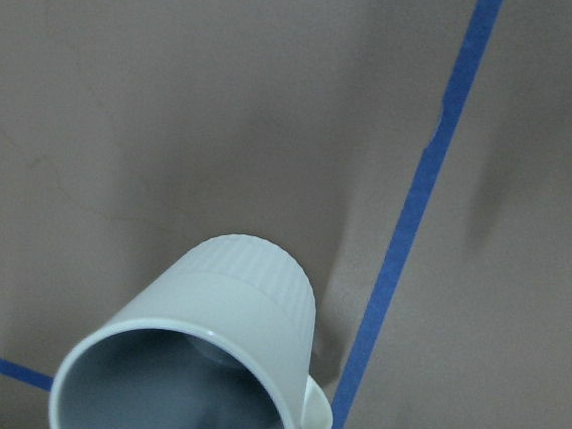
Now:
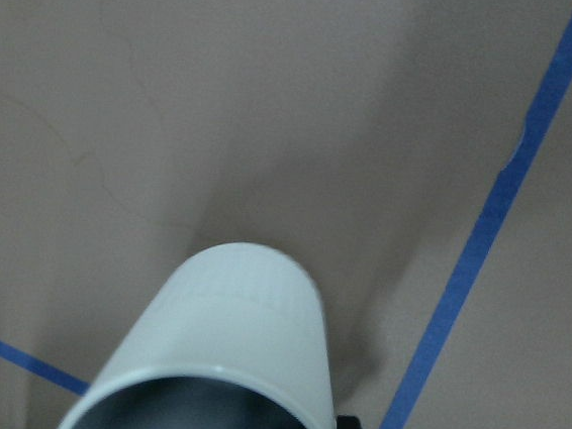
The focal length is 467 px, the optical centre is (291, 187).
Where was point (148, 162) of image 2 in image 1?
[100, 161]
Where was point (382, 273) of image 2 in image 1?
[327, 249]
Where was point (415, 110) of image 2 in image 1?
[346, 98]
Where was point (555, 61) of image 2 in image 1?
[464, 47]
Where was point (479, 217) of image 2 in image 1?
[409, 192]
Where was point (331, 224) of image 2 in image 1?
[278, 208]
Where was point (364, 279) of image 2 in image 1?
[311, 256]
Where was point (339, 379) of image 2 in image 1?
hidden
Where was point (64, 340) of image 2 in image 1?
[30, 339]
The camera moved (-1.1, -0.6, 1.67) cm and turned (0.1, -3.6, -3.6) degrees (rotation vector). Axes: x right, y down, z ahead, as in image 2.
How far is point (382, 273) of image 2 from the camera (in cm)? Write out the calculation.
Match in image 1: (327, 249)
Lens distortion: small
Without the rotation = (327, 249) rotated by (-0.1, 3.6, 3.6) degrees = (353, 253)
Parallax in x = 353 − 382 = -29 px
Pixels from centre = 353 − 291 = 62 px
Depth = (focal length × move right − pixels from centre × move ahead) ÷ parallax = (467 × (-1.1) − 62 × 1.67) ÷ (-29) = (-513.7 − 103.54) ÷ (-29) = -617.24 ÷ (-29) = 21.3 cm
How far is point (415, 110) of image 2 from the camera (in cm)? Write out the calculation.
Match in image 1: (346, 98)
Lens distortion: small
Without the rotation = (346, 98) rotated by (-0.1, 3.6, 3.6) degrees = (382, 103)
Parallax in x = 382 − 415 = -33 px
Pixels from centre = 382 − 291 = 91 px
Depth = (focal length × move right − pixels from centre × move ahead) ÷ parallax = (467 × (-1.1) − 91 × 1.67) ÷ (-33) = (-513.7 − 151.97) ÷ (-33) = -665.67 ÷ (-33) = 20.2 cm
